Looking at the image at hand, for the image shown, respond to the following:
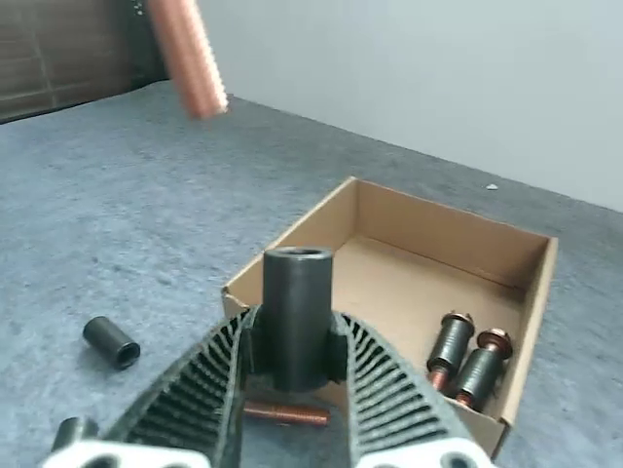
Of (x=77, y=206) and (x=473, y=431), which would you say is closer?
(x=473, y=431)

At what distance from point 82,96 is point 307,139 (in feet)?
1.206

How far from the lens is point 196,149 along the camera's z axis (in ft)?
1.656

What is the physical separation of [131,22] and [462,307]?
2.105ft

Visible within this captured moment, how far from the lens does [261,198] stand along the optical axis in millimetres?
418

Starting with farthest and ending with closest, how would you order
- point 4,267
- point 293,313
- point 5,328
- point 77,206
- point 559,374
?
point 77,206 > point 4,267 > point 5,328 > point 559,374 > point 293,313

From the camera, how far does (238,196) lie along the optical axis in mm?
419

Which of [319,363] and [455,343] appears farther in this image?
[455,343]

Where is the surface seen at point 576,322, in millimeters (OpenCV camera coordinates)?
(168, 58, 292)

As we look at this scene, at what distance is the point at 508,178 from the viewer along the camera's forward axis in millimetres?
456

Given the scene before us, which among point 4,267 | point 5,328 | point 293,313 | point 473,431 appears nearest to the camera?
point 293,313

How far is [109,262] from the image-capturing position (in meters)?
0.335

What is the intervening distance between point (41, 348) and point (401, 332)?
0.724ft

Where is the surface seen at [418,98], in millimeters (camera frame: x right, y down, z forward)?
(103, -147, 480)

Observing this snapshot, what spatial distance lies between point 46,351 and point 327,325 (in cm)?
23.1

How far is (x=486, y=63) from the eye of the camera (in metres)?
0.421

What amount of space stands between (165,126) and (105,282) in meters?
0.300

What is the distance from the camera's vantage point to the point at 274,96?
60.8cm

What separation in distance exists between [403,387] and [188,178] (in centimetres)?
39.9

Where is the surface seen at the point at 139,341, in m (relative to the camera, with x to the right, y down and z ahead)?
(-0.113, 0.066, 0.272)

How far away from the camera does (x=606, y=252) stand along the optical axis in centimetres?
35.6

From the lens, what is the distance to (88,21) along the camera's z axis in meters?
0.620
